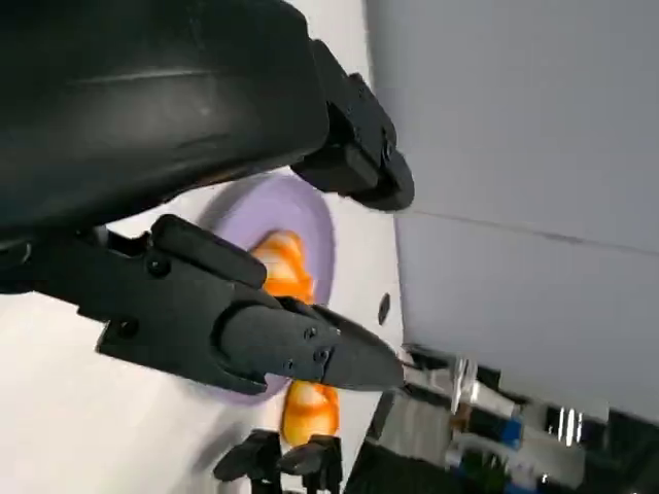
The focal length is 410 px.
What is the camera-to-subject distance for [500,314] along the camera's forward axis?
0.674 metres

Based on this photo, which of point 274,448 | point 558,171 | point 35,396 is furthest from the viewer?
point 558,171

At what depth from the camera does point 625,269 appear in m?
0.525

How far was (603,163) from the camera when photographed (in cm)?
45.7

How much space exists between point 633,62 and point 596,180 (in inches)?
5.29

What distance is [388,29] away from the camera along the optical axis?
0.465 m

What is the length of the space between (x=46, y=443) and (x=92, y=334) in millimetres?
59

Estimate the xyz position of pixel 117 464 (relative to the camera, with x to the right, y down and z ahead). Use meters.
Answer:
(-0.138, 0.138, 0.255)

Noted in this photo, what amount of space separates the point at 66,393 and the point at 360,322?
1.406ft

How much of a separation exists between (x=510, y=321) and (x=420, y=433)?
5.711ft

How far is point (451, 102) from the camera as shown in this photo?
1.606ft

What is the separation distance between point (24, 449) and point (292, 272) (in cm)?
19.4

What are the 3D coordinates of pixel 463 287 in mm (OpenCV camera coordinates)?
(214, 65, 674)

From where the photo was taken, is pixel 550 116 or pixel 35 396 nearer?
pixel 35 396

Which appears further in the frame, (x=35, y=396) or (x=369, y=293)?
(x=369, y=293)

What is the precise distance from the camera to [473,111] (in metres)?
0.485

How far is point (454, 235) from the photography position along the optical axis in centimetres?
61.5

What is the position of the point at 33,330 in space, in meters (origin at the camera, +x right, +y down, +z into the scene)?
(-0.148, 0.041, 0.197)

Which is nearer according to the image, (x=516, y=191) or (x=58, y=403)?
(x=58, y=403)

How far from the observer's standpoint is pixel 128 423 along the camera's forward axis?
10.13 inches

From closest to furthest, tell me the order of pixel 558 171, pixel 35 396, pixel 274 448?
1. pixel 35 396
2. pixel 274 448
3. pixel 558 171

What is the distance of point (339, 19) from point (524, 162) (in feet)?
0.909

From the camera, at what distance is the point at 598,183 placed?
474mm
